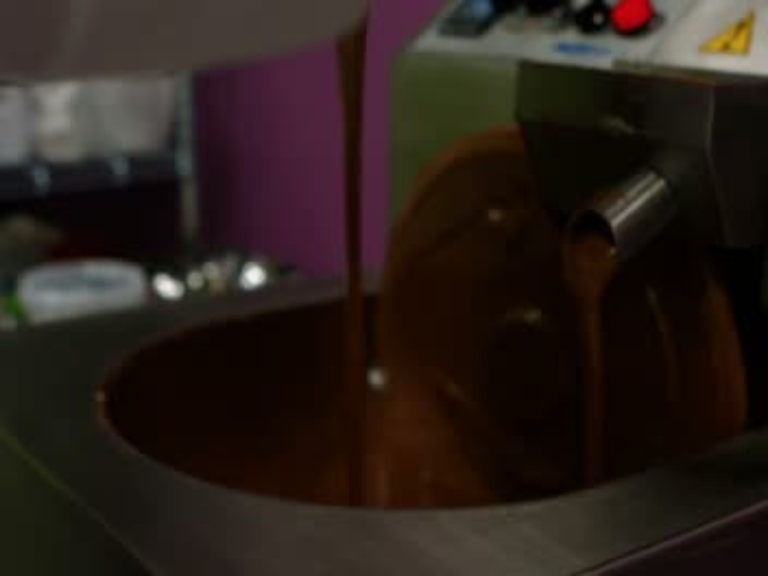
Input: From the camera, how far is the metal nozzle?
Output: 1.13m
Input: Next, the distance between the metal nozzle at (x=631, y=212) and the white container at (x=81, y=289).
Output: 1.37m
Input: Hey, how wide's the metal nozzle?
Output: 0.04m
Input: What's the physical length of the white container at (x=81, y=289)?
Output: 0.16m
